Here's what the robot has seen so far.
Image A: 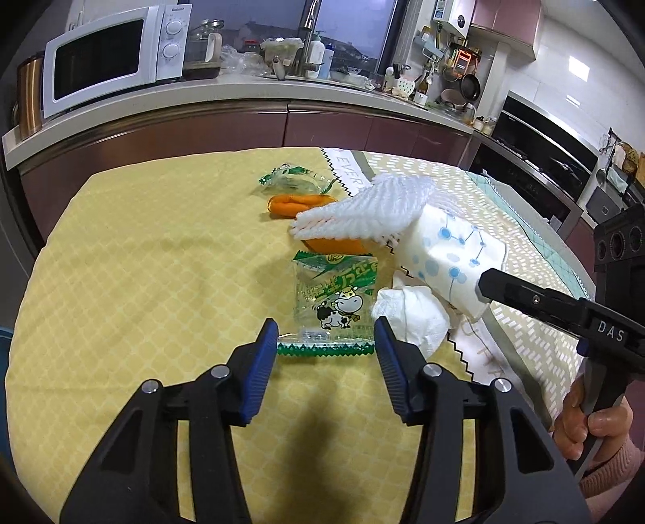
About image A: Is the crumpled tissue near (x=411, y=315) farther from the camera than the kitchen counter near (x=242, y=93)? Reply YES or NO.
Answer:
NO.
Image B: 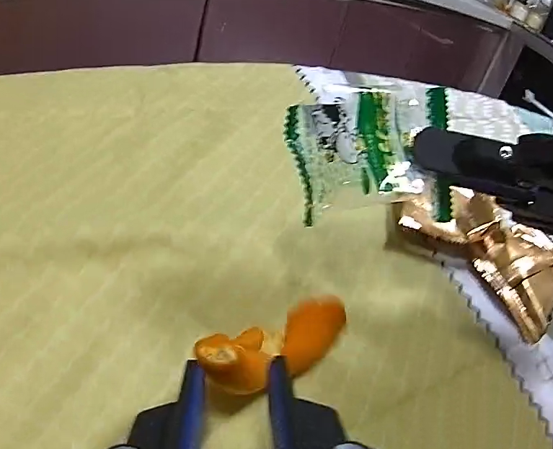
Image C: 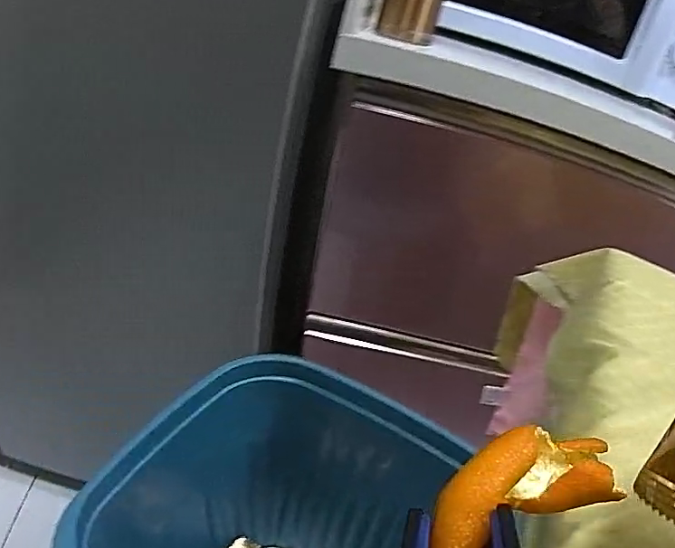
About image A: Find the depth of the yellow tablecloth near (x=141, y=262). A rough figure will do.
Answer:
Around 15 cm.
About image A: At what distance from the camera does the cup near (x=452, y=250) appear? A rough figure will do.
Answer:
Around 15 cm.
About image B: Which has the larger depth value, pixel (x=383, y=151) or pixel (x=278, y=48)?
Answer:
Pixel (x=278, y=48).
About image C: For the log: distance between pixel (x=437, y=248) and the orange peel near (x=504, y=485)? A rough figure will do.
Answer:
Around 57 cm.
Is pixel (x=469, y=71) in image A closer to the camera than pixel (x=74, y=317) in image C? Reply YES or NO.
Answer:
NO.
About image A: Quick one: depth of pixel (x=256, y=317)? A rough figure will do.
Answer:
Around 15 cm.
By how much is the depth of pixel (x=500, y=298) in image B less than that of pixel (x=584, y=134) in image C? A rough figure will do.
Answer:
32 cm.
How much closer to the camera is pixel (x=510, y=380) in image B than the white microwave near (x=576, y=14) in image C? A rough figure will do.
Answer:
48 cm.
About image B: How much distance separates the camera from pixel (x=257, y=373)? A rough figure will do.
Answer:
Around 15 cm.
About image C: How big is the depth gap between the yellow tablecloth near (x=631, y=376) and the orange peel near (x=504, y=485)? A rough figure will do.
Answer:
Around 16 cm.
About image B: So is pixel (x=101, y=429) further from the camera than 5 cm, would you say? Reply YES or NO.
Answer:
YES.
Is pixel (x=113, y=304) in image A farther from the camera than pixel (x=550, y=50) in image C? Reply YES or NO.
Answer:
NO.
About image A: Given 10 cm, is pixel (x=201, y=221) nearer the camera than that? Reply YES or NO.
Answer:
NO.
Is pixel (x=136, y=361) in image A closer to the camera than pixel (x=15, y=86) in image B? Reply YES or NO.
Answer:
YES.
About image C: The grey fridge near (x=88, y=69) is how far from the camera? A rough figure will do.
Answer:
Around 52 cm.
